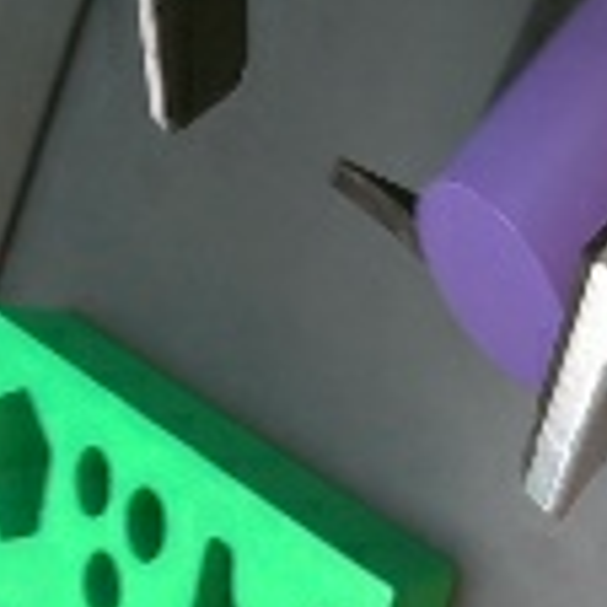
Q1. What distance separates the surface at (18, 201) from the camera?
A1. 0.450 metres or so.

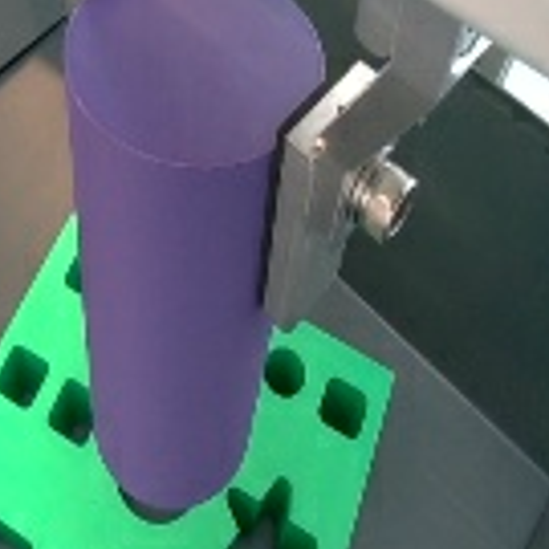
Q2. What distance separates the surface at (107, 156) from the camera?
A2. 0.113 metres or so.

